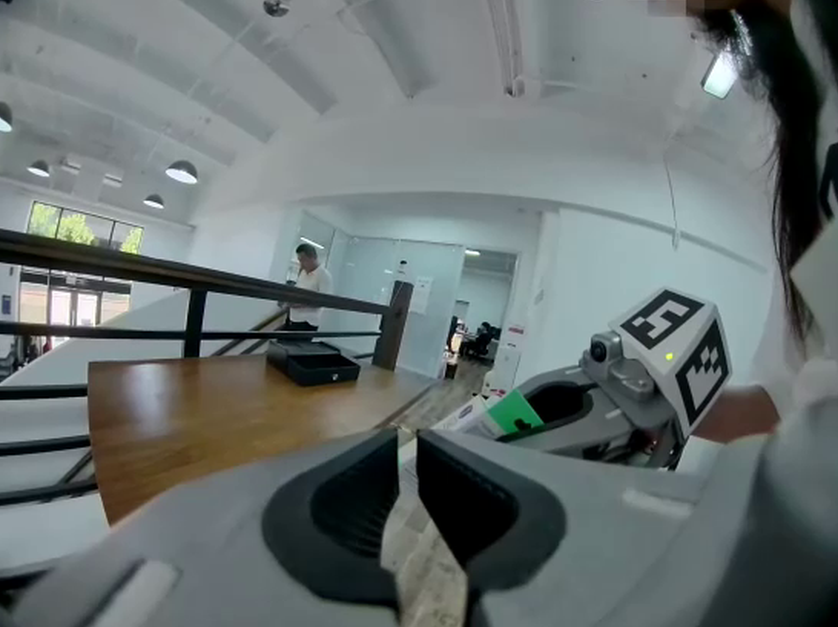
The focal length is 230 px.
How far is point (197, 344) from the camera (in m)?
0.636
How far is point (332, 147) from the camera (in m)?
2.532
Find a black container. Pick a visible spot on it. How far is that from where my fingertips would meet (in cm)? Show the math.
Where the fingertips would meet: at (422, 419), depth ≈ 11.0 cm
Black container: at (307, 362), depth ≈ 75.5 cm
Ahead = object depth - fingertip depth = 75.5 - 11.0 = 64.5 cm
Right of the fingertips ≈ -35.1 cm
Down from the fingertips ≈ 11.7 cm
Distance = sqrt(ahead^2 + right^2 + down^2) = sqrt(64.5^2 + (-35.1)^2 + 11.7^2) = 74.4 cm
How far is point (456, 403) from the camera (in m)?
2.786
